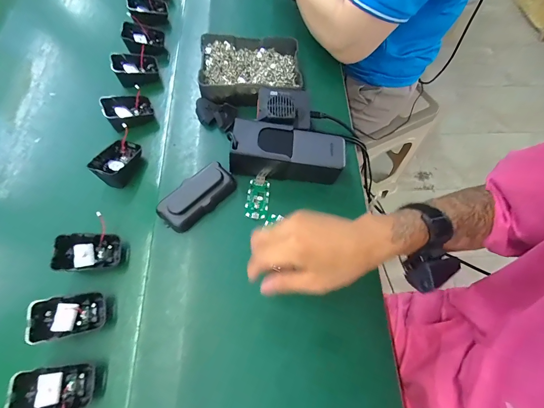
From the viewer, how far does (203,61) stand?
44.2 centimetres

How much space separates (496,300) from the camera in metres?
0.334

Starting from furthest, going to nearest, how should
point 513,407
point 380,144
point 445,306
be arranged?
point 380,144, point 445,306, point 513,407

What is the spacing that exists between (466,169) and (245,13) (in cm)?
122.1

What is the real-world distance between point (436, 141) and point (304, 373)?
1.238 meters

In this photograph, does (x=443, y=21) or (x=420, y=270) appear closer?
(x=420, y=270)

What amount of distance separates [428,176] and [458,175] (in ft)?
0.471

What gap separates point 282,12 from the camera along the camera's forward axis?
51.5 cm

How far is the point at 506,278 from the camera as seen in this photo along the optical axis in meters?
0.322

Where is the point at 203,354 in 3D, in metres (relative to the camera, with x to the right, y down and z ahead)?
(-0.089, 0.196, 0.357)

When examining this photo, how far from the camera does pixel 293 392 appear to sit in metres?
0.418

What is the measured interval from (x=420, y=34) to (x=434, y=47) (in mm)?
67

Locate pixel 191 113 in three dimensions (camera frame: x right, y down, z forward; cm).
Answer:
(-12.9, -14.4, 43.9)

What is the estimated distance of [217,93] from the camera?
42.2 cm

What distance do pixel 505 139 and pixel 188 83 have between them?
1520 millimetres

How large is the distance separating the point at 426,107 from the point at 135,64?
0.750 meters

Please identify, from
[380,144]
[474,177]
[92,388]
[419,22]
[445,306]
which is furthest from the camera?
[474,177]

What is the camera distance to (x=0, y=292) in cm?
50.9

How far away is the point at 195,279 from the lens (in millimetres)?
354

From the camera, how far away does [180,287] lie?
34.4 cm

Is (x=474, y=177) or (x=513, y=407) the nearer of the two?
(x=513, y=407)

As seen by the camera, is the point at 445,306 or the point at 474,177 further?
the point at 474,177

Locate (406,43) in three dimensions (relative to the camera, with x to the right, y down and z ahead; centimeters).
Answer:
(25.4, -30.4, 52.1)
